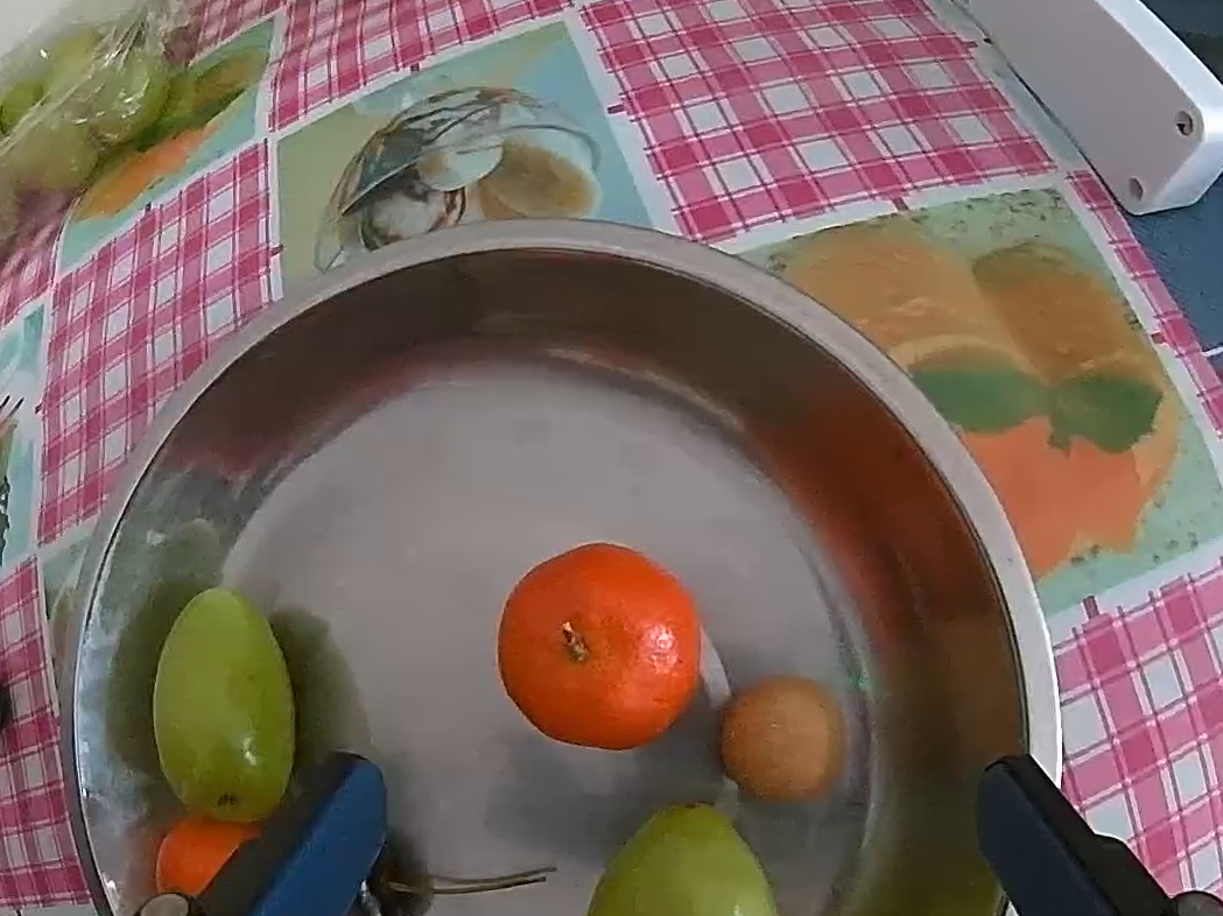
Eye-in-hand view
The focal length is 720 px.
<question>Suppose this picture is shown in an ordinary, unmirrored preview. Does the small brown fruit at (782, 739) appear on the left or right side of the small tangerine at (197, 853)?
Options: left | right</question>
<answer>right</answer>
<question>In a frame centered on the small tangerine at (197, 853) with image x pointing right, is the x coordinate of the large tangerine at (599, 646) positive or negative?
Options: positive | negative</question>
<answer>positive</answer>
